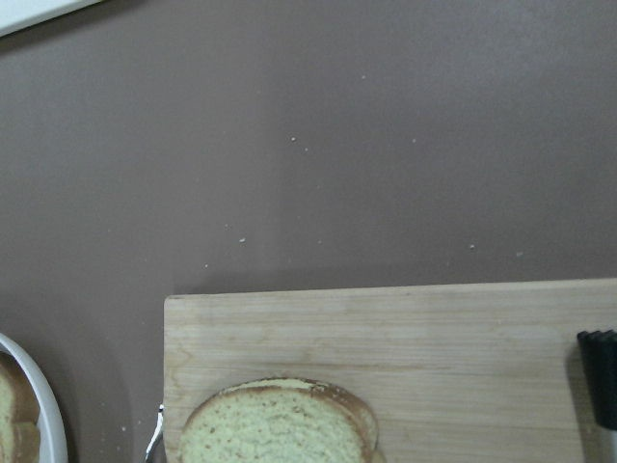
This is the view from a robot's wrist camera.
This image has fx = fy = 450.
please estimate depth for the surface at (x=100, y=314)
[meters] Around 0.302 m.
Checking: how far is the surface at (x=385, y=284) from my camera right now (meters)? Around 0.244 m.
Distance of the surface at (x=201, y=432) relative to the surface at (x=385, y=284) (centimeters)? Around 12.2 cm.
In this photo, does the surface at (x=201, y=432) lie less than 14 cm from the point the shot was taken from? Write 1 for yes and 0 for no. 0
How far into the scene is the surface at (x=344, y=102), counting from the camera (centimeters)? Around 26.6 cm.
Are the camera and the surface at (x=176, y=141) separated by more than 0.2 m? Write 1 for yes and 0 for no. 1
